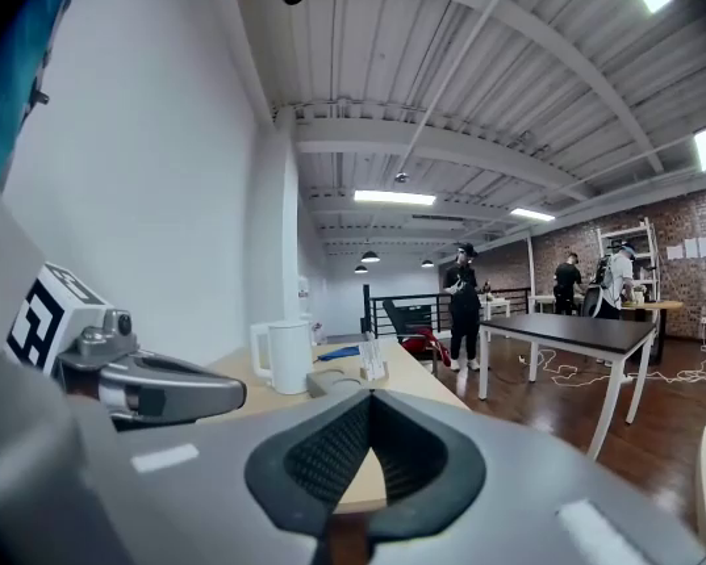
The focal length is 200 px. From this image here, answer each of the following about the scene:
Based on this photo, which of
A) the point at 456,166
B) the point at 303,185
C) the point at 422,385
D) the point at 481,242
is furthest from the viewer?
the point at 481,242

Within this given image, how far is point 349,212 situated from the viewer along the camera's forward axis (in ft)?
12.508

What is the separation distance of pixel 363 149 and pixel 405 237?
126.90 inches

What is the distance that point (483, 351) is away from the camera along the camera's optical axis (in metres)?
1.435

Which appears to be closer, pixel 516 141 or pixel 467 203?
pixel 516 141

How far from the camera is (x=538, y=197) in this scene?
2.906 m

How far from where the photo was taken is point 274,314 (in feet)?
4.915

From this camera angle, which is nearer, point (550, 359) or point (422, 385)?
point (422, 385)

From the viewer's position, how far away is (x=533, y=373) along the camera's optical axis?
1.436 metres

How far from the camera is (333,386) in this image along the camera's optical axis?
0.482 metres

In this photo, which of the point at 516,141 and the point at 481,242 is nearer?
the point at 516,141

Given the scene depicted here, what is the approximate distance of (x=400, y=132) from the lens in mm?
1859

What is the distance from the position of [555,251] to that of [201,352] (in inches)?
229.33

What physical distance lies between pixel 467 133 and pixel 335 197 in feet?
8.193

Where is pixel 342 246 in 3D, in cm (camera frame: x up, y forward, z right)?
(93.8, 510.8, -27.7)

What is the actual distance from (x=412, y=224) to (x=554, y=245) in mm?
3427

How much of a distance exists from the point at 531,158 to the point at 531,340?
2.871 meters

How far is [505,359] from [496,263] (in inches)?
130.70

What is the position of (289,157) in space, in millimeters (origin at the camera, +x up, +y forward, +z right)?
(1190, 1700, -615)

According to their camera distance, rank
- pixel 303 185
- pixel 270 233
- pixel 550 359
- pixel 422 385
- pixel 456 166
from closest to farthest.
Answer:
1. pixel 422 385
2. pixel 270 233
3. pixel 550 359
4. pixel 456 166
5. pixel 303 185

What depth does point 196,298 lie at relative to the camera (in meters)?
0.832

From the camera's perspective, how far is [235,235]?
4.149 ft

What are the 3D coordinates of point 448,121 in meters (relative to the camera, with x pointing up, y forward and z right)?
(1.893, 1.784, 1.056)
